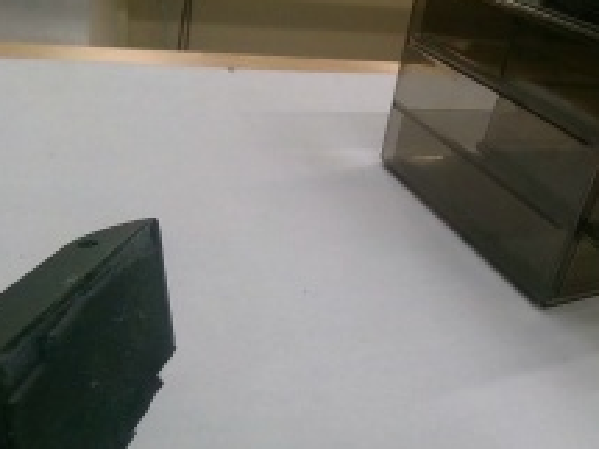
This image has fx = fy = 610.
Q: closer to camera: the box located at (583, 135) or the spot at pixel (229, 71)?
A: box located at (583, 135)
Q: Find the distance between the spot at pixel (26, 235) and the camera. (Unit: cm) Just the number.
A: 24.2
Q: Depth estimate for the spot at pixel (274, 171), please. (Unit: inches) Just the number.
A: 12.6
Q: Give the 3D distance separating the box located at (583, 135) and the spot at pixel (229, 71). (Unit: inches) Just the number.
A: 12.2
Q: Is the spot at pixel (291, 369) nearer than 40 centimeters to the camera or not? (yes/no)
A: yes
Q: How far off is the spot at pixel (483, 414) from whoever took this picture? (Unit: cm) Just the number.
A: 18.3
